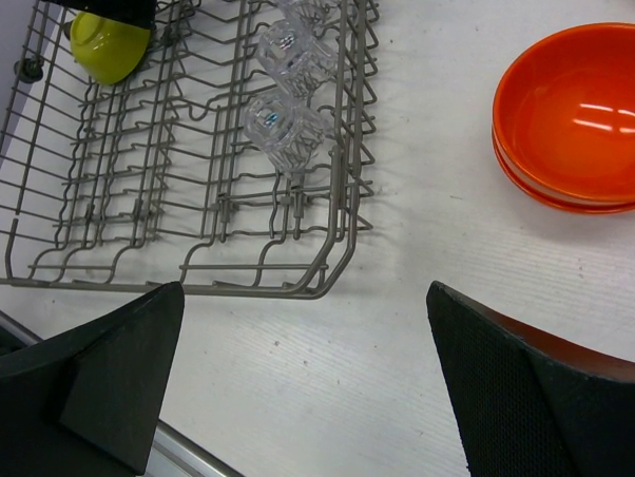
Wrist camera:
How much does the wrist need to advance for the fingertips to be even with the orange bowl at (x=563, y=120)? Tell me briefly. The orange bowl at (x=563, y=120) is 5.4 inches ahead.
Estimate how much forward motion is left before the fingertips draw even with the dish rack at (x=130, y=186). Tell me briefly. The dish rack: 10.8 inches.
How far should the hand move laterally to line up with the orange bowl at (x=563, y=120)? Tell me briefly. Looks like 6.4 inches to the right.
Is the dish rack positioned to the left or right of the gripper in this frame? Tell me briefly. Left, as far as I can tell.
